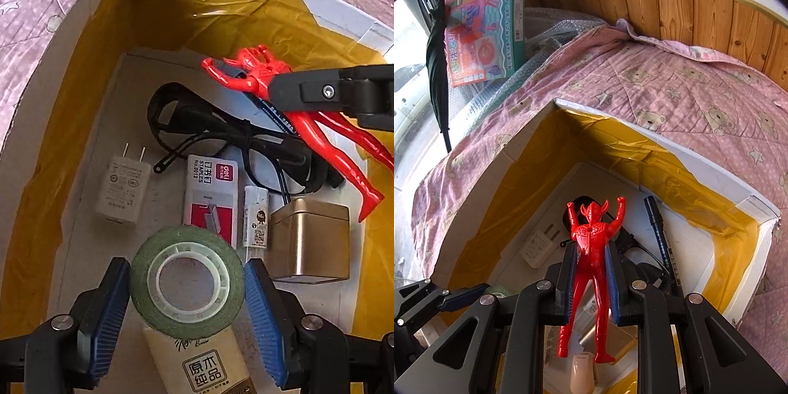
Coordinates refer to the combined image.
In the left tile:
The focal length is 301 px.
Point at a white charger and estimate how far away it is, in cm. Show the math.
Location: (122, 185)
Opposite edges: (114, 221), (132, 159)
Span in pixels = sqrt((132 - 114)**2 + (221 - 159)**2) = 65 px
Real span ~ 4.3 cm
Depth = focal length * real span / span in pixels = 301 * 4.3 / 65 = 19.9 cm
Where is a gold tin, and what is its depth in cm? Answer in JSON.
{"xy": [312, 243], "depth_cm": 18.0}
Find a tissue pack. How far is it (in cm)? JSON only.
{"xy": [204, 375], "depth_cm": 15.7}
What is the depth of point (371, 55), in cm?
20.3
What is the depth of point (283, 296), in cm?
9.3
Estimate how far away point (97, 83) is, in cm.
19.4
